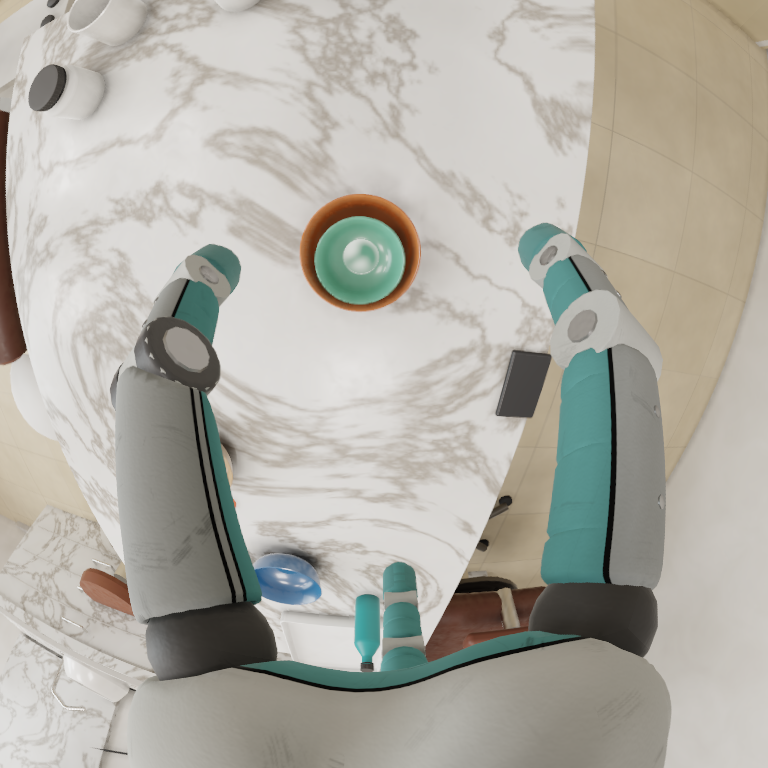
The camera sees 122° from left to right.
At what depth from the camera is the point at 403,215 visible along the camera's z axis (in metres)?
0.320

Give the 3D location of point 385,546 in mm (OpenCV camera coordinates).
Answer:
(3, 300, 623)

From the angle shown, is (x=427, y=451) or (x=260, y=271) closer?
(x=260, y=271)

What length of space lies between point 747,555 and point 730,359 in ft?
3.347

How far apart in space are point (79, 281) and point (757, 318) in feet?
7.921

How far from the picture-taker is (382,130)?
0.318 metres

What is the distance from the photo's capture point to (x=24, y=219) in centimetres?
31.5

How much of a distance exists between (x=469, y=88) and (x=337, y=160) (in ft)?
0.555

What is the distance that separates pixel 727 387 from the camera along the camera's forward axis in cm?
130.3

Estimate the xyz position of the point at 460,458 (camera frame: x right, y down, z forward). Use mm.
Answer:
(114, 111, 524)

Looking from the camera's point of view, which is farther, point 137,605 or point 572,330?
point 572,330

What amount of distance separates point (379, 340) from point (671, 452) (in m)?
2.069

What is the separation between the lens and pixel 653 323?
1.233 m

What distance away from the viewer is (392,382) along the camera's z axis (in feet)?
1.513

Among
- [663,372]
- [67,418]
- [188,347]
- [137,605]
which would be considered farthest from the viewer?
[663,372]

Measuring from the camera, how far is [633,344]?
5.3 cm

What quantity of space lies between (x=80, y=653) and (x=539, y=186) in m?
2.487

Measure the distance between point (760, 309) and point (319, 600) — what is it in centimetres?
222.4

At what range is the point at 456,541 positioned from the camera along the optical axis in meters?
0.622

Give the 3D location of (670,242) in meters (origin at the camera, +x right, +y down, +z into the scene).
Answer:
(1.163, -0.575, 1.064)

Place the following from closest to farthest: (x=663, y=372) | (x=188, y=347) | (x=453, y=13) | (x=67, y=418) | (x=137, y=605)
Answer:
(x=137, y=605) < (x=188, y=347) < (x=453, y=13) < (x=67, y=418) < (x=663, y=372)

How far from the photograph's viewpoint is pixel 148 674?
3.550 feet

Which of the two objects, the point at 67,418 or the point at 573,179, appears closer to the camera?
the point at 573,179
